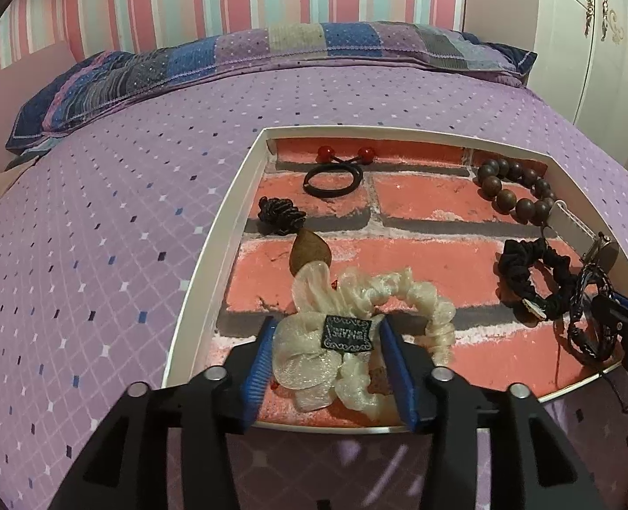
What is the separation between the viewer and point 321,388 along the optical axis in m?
0.107

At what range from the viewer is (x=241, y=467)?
0.308 feet

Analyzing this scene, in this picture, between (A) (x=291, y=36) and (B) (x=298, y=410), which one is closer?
(B) (x=298, y=410)

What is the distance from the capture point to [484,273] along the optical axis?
15.5 centimetres

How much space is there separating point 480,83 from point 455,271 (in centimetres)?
80.9

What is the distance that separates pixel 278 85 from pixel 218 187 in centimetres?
40.3

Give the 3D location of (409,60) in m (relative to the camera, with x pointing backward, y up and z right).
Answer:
(-0.638, 0.601, 0.285)

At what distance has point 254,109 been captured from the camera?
37.2cm

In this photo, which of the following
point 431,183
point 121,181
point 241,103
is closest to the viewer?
point 431,183

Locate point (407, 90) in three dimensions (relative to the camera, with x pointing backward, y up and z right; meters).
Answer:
(-0.462, 0.341, 0.189)

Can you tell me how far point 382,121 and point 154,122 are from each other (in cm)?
41.7

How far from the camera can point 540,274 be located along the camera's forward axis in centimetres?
14.9

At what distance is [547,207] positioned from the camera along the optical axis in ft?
0.561

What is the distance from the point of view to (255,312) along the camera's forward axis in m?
0.148

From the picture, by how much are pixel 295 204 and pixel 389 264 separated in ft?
0.284

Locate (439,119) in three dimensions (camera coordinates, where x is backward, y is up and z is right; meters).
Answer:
(-0.330, 0.198, 0.180)

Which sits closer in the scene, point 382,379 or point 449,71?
point 382,379

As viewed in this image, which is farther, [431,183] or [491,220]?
[431,183]

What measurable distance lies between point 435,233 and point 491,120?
1.196 ft

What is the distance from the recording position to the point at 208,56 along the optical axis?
1.948 ft

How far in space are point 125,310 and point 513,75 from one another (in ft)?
4.014

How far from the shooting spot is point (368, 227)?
18.7 cm

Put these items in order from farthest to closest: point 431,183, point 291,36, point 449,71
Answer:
point 449,71, point 291,36, point 431,183
